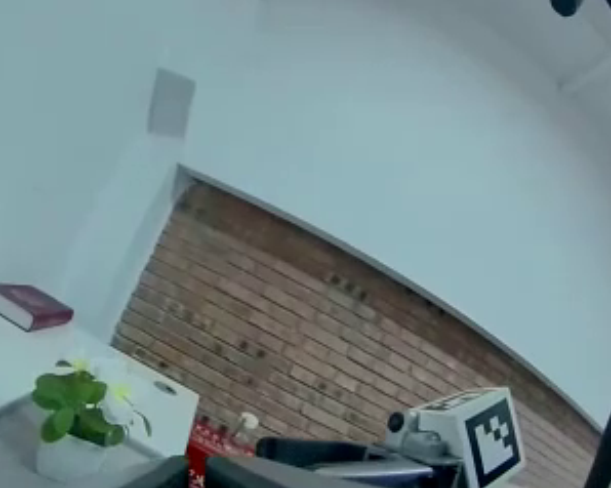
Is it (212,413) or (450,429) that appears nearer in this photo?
(450,429)

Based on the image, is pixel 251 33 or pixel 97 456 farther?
pixel 251 33

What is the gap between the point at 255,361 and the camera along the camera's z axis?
1.17 m

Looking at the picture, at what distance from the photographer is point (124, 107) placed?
0.82 meters

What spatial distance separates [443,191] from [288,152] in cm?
66.2

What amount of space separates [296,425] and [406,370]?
1.756ft

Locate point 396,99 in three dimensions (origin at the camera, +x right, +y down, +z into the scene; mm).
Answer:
(412, -620, 1384)

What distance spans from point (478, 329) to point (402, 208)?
61.3 cm

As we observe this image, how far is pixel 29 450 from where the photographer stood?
18.7 cm

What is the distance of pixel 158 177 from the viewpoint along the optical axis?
39.96 inches

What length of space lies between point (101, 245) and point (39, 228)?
0.960 ft

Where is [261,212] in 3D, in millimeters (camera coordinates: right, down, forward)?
(-175, -133, 1290)

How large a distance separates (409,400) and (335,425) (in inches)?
13.84

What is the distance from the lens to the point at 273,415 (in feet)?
3.75

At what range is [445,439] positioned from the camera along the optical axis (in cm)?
20.9

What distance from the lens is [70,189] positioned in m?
0.70

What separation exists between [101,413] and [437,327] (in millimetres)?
1437

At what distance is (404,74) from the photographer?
1.43 meters

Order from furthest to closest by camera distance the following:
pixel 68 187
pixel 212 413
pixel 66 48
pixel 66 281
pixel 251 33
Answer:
pixel 251 33 → pixel 212 413 → pixel 66 281 → pixel 68 187 → pixel 66 48

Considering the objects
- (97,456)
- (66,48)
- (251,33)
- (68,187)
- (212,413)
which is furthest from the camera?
(251,33)

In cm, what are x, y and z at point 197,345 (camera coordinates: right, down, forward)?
(-40.9, 39.8, 111.8)

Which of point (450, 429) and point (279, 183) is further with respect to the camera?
point (279, 183)

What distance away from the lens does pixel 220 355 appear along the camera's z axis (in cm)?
113.4
